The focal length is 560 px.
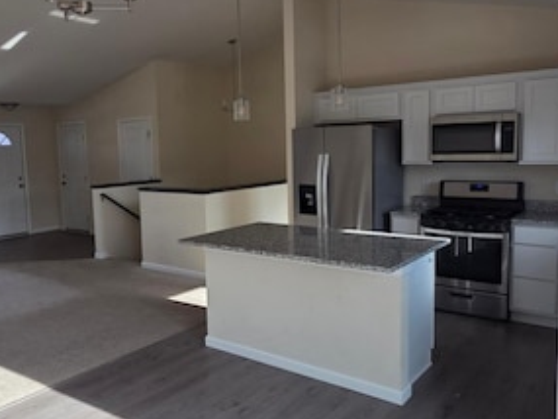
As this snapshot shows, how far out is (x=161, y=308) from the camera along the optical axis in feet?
17.4

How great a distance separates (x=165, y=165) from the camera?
849 cm

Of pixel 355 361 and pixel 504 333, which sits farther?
pixel 504 333

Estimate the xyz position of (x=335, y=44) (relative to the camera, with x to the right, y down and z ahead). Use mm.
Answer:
(610, -1847, 6245)

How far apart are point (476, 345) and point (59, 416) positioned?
118 inches

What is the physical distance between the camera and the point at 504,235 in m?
4.74

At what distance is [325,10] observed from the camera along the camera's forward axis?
20.3 ft

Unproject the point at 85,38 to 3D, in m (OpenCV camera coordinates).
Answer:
(-2.50, -2.20, 6.94)

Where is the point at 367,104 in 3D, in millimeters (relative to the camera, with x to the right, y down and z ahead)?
(880, -1074, 5758)

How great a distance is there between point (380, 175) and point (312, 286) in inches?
79.8

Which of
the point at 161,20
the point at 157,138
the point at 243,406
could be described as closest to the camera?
the point at 243,406

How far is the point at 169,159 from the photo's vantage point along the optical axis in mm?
8551

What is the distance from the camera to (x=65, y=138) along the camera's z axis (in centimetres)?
985

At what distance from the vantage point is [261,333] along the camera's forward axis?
398 cm

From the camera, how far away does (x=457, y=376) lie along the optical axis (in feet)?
12.4

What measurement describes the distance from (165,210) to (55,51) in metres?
2.61

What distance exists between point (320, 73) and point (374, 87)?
2.27 feet

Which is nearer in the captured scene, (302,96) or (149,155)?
(302,96)

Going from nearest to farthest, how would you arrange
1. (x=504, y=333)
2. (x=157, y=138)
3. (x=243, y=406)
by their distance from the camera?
1. (x=243, y=406)
2. (x=504, y=333)
3. (x=157, y=138)

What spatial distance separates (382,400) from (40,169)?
27.2ft

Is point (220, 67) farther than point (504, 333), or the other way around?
point (220, 67)

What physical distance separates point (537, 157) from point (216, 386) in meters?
3.33

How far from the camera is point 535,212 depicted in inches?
197
